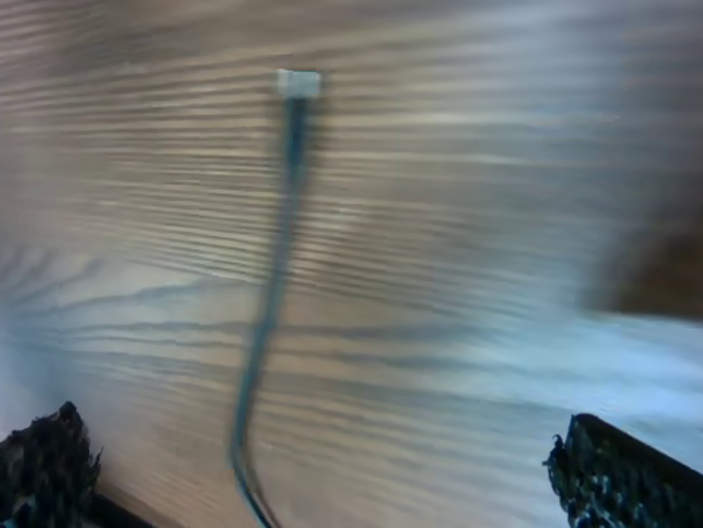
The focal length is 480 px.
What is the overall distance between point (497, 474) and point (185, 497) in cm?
20.8

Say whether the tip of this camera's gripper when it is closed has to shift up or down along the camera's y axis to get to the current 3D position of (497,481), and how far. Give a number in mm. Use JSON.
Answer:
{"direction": "down", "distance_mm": 35}

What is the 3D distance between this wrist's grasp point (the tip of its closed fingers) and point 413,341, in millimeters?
59

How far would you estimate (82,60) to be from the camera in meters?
0.177

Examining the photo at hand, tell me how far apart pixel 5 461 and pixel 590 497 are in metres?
0.098

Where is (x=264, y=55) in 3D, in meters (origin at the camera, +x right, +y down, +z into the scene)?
(-0.025, -0.060, 0.136)

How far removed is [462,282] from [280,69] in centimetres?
7.9

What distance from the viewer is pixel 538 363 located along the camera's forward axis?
0.427 feet

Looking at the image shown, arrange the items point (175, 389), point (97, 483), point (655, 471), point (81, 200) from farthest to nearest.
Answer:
point (97, 483) → point (175, 389) → point (81, 200) → point (655, 471)

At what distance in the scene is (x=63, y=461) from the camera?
3.21 inches

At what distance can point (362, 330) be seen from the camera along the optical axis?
0.158 metres

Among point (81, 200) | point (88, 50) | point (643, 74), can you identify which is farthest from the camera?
point (81, 200)

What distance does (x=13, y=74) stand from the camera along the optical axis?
8.05 inches

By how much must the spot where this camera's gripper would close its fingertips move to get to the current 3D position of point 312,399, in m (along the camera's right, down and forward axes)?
(-0.012, 0.018, 0.090)

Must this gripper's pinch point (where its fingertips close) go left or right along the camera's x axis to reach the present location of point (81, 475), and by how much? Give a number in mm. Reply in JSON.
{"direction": "left", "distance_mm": 48}

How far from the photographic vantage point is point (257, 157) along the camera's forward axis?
0.498ft

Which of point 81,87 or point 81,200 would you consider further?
point 81,200

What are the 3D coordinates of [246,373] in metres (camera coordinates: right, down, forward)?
(-0.044, 0.046, 0.200)

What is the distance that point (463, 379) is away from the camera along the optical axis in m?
0.145

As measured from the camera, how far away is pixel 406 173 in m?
0.128

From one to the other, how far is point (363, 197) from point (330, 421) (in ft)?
0.307

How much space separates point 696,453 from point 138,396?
250 mm

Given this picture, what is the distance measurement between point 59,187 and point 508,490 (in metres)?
0.229

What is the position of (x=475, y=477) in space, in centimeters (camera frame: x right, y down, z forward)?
(4.1, 7.0, 15.7)

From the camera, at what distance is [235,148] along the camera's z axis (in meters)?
0.155

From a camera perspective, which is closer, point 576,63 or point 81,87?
point 576,63
